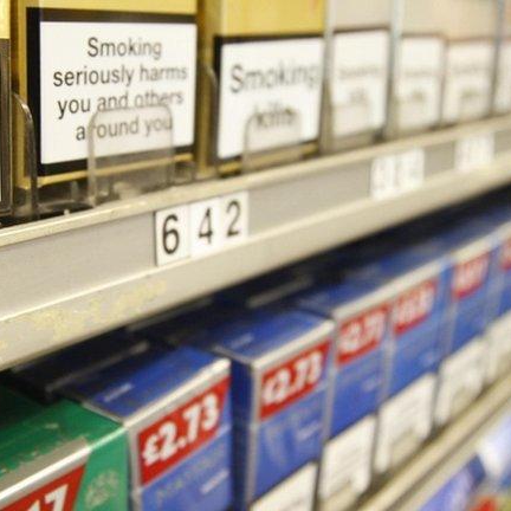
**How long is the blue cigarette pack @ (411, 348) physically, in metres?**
0.085 m

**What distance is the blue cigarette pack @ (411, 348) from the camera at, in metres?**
0.395 m

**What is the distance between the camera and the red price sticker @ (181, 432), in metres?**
0.281 m

